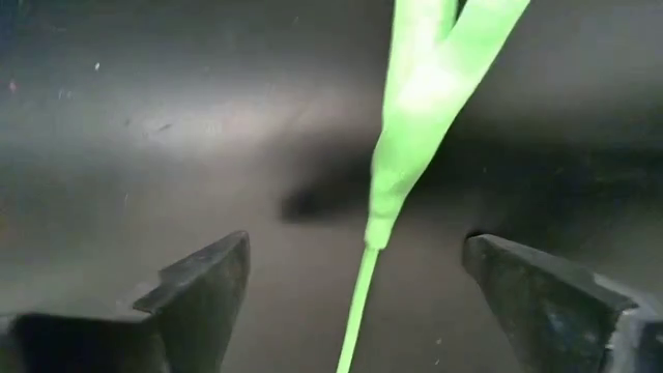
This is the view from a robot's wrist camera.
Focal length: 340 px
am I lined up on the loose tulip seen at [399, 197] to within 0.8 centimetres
No.
